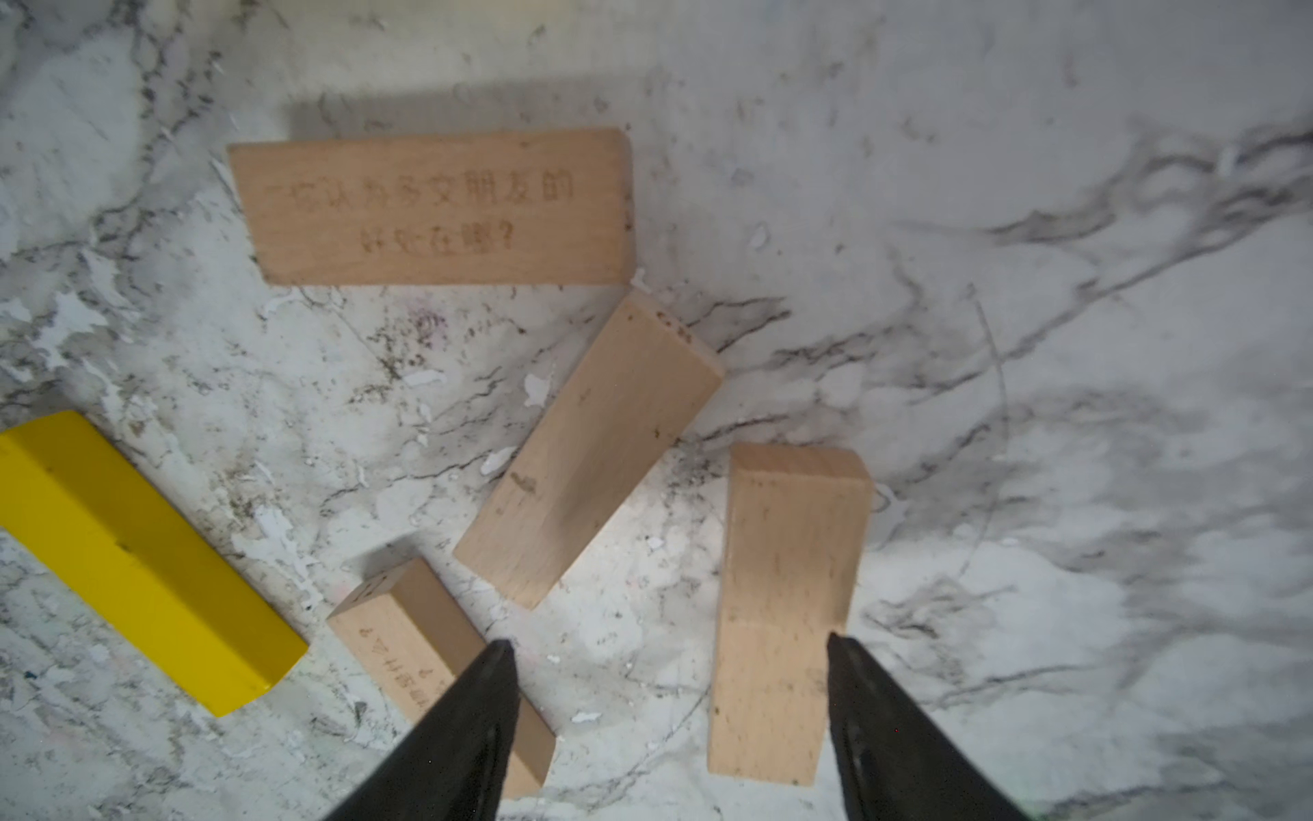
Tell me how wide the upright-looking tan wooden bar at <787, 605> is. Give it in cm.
2.9 cm
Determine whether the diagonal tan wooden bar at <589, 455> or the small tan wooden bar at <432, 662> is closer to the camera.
The diagonal tan wooden bar
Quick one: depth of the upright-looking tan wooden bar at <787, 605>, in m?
0.107 m
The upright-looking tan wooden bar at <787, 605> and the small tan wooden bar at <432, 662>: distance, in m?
0.097 m
